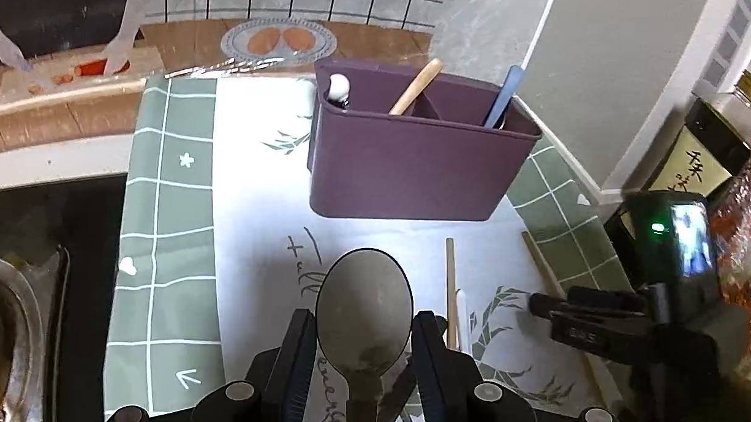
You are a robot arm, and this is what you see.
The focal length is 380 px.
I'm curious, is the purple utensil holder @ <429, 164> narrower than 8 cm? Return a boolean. false
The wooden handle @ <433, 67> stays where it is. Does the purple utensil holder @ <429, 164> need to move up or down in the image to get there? up
